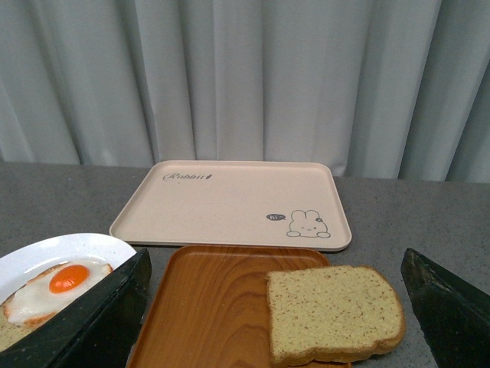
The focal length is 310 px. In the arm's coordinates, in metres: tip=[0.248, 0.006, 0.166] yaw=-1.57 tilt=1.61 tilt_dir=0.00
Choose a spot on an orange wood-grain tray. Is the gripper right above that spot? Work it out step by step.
Orange wood-grain tray: at (207, 321)
Going straight down, the gripper lands: below the image
Gap right in the image ≈ -0.061 m
Gap up in the image ≈ 0.161 m
Image right, in the arm's axes = (cos(yaw), sin(yaw)) = (cos(-1.57), sin(-1.57)) = (0.001, -1.000)
Image up, in the arm's axes = (-sin(yaw), cos(yaw)) = (1.000, 0.001)
Move = gap right × image right + gap up × image up = -0.061 × (0.001, -1.000) + 0.161 × (1.000, 0.001) = (0.161, 0.061) m
Target = tip + move = (0.248, 0.006) + (0.161, 0.061) = (0.409, 0.067) m
Distance to move = √(0.161² + 0.061²) = 0.172 m
Lined up (within 0.02 m)? 0.172 ≥ 0.02, so no
